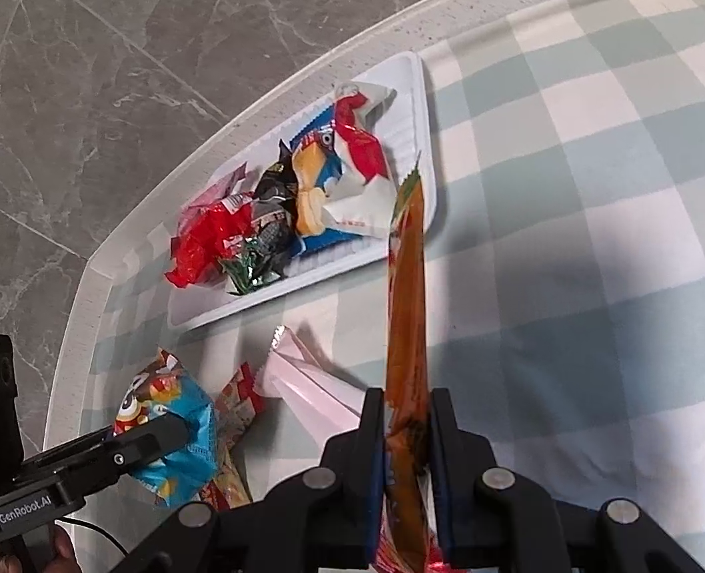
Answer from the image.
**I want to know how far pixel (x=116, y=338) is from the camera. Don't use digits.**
twenty inches

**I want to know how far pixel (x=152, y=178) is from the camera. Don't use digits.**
nineteen inches

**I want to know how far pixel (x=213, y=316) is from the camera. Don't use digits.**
twelve inches

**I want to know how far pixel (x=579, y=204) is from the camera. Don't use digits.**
seven inches

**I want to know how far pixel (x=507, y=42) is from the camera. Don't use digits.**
eleven inches

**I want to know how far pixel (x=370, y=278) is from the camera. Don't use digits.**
ten inches

